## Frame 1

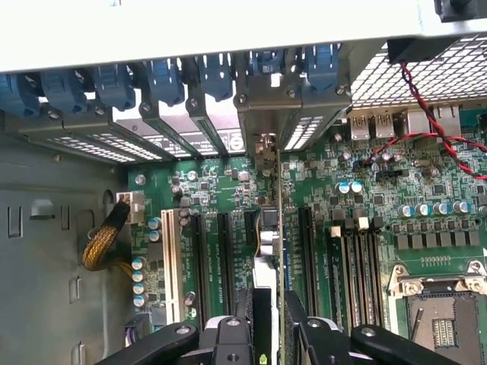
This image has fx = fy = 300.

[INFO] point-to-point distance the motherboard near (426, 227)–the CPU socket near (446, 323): 72 mm
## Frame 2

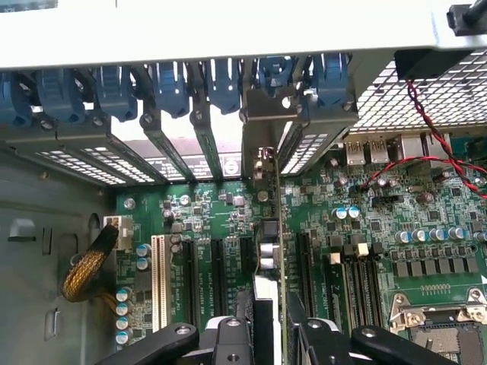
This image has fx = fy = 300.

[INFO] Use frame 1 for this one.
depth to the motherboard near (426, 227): 222 mm
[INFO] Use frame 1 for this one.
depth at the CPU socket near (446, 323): 218 mm
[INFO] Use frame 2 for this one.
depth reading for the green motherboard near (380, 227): 223 mm
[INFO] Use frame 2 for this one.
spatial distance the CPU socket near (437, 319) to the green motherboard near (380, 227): 74 mm
